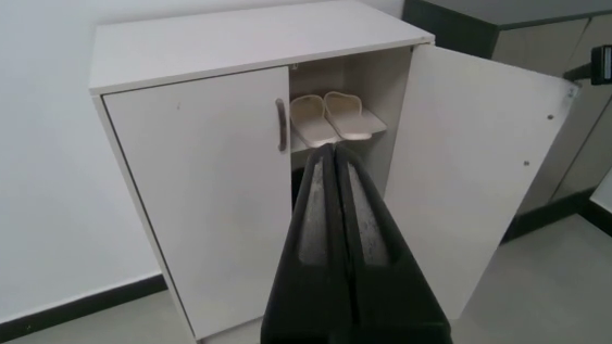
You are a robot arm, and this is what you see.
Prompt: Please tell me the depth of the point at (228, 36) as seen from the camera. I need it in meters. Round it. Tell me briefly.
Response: About 0.56 m.

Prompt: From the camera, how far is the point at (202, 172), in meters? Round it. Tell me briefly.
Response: Somewhere near 0.55 m.

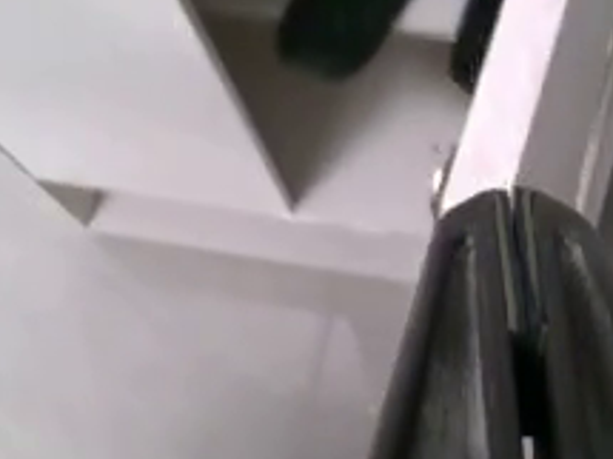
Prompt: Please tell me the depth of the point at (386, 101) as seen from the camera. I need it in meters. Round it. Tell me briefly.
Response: About 0.92 m.

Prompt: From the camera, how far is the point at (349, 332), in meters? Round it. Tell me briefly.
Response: Somewhere near 1.01 m.

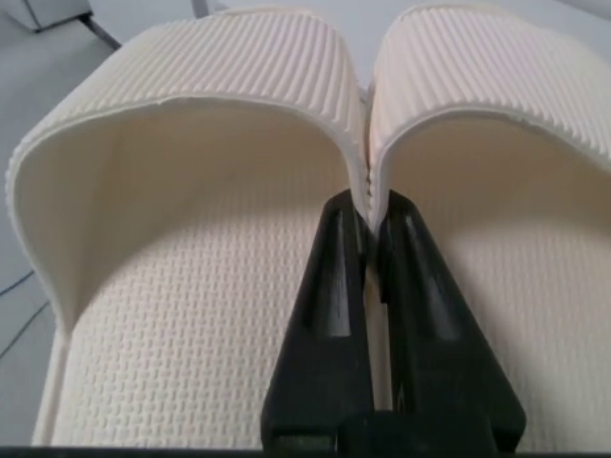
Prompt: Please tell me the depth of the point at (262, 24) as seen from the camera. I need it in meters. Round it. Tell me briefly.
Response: About 0.20 m.

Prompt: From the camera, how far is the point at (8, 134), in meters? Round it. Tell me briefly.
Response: Somewhere near 1.60 m.

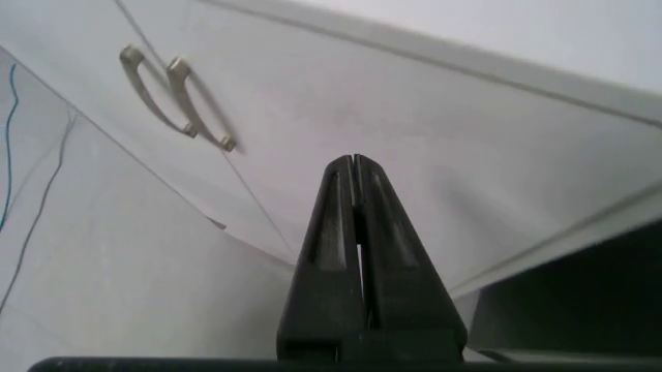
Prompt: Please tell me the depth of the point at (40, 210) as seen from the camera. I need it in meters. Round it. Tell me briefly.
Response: About 1.11 m.

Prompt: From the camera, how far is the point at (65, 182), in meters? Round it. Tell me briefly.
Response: Somewhere near 1.14 m.

